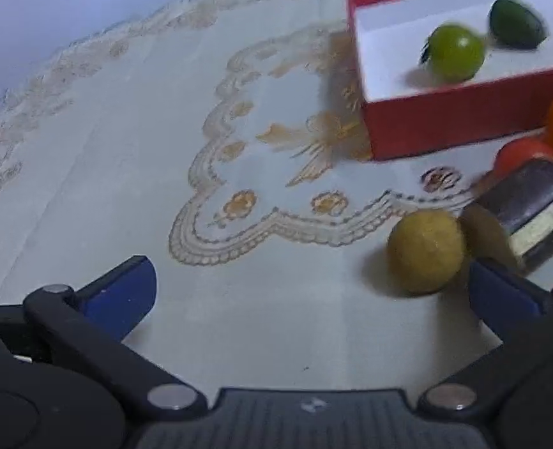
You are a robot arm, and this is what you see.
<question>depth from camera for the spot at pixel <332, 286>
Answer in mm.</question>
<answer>182 mm</answer>
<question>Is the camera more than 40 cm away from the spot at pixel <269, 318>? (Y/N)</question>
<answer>N</answer>
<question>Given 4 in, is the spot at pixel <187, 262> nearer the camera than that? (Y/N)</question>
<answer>N</answer>
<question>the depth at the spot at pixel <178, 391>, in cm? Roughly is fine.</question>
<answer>7 cm</answer>
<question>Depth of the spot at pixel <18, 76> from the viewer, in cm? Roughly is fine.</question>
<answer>96 cm</answer>
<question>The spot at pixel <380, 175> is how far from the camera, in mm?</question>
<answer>222 mm</answer>
